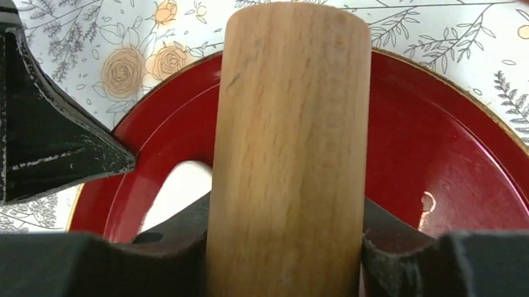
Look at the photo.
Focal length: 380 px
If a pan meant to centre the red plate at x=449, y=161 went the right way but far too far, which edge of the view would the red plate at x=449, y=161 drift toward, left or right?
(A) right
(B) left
B
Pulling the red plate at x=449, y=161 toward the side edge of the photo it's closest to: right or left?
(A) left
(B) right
B
